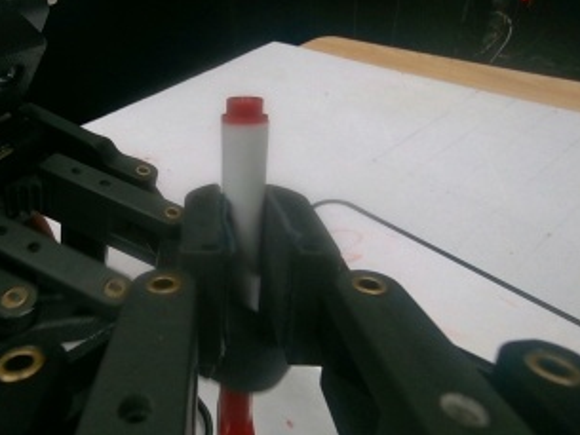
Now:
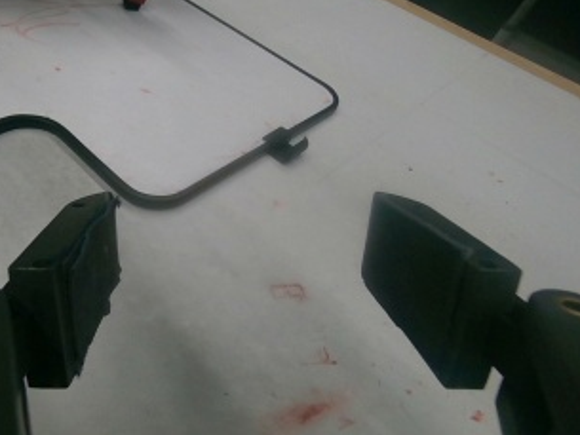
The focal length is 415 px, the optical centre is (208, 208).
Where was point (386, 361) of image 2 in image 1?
out of view
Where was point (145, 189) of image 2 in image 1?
out of view
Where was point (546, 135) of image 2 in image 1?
out of view
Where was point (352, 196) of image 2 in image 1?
out of view
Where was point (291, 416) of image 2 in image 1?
out of view
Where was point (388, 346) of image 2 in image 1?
out of view
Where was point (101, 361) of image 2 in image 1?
out of view
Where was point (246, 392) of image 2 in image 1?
out of view
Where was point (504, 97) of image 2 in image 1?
out of view
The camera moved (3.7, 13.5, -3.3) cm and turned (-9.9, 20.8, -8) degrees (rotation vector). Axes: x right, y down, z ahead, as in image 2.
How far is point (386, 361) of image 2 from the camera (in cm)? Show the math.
In image 1: out of view, so can't triangulate
Depth by eye ≈ 14.8 cm
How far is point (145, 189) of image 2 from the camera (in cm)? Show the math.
In image 1: out of view, so can't triangulate
Depth by eye ≈ 17.7 cm
